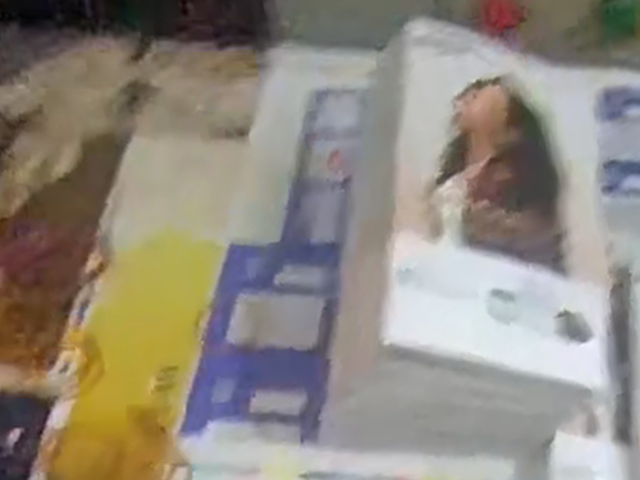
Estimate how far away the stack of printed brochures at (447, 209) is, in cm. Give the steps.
Edge pixels: (496, 39), (444, 453)
True size ≈ 19.9 cm
Size in the image = √((496 − 444)² + (453 − 39)²) = 417 px
Focal length ≈ 1120 px
Depth = focal length × true size ÷ size in the image = 1120 × 19.9 ÷ 417 = 53.4 cm
